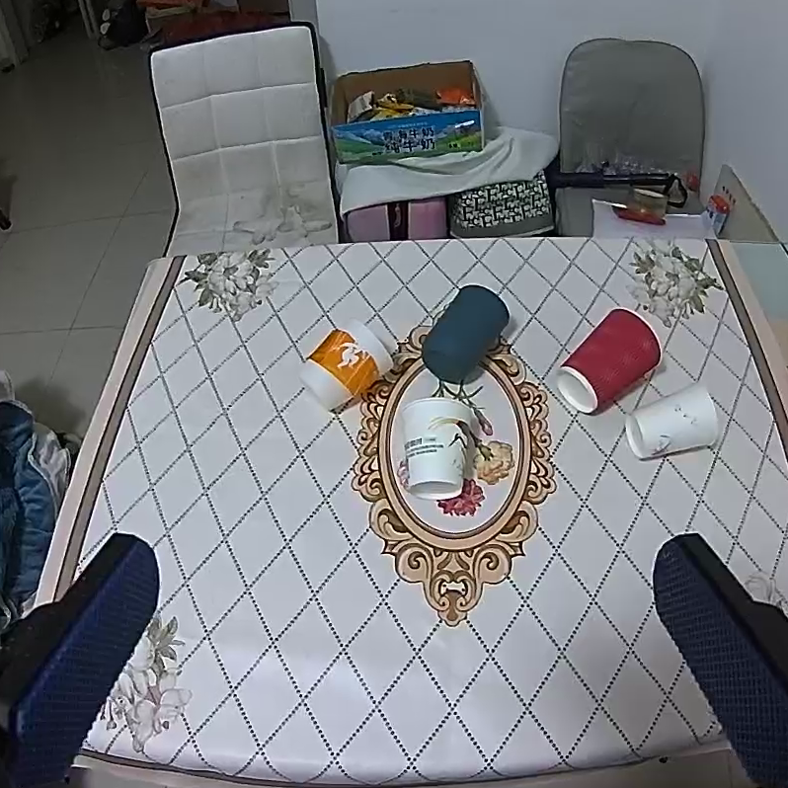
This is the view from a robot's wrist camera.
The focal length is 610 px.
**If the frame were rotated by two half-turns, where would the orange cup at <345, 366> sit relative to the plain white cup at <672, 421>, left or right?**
Left.

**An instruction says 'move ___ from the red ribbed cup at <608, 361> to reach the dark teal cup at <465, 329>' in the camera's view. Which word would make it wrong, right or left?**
Right.

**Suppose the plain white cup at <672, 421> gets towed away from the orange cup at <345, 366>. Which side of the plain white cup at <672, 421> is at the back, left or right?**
Left.

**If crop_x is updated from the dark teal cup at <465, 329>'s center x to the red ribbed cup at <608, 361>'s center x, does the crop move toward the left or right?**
Right.

